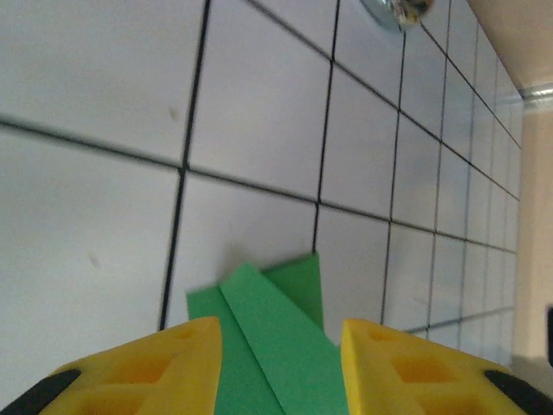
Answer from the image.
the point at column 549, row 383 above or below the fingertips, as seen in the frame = below
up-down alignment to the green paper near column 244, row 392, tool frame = 10.0 cm down
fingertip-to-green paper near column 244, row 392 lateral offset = 1.8 cm to the left
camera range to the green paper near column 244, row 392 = 18.6 cm
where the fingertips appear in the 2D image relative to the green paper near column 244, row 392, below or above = above
